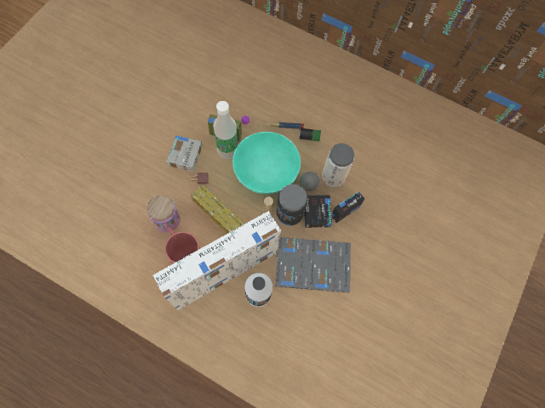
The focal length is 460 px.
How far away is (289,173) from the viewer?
1.32 meters

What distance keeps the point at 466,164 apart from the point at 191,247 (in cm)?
83.4

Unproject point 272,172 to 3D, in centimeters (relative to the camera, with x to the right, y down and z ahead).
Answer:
(0.1, -9.2, 133.6)

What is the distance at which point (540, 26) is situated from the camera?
1.10 m

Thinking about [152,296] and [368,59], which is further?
[368,59]

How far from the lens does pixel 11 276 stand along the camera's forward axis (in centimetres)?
186.6

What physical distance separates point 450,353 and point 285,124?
0.77 metres

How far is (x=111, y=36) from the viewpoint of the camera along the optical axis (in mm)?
1493

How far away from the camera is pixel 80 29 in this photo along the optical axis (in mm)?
1498

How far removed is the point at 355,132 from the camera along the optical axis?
4.588ft

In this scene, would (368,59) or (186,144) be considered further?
(368,59)

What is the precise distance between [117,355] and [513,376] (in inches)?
59.98

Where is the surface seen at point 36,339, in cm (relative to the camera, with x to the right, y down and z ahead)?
(-90.7, 52.1, 178.3)

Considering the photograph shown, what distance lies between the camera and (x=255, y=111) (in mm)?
1411

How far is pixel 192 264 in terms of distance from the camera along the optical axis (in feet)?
3.38

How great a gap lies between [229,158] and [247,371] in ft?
1.92

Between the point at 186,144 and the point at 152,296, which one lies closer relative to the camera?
the point at 152,296
